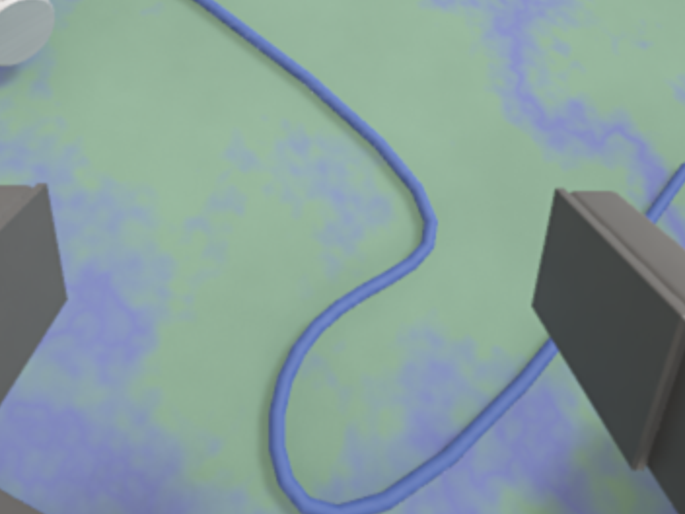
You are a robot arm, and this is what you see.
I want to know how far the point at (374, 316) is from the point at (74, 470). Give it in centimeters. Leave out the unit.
8.9
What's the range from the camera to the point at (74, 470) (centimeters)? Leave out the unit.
14.3
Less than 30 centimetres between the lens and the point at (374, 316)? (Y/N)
Y.
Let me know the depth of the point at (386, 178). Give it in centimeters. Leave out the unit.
19.3
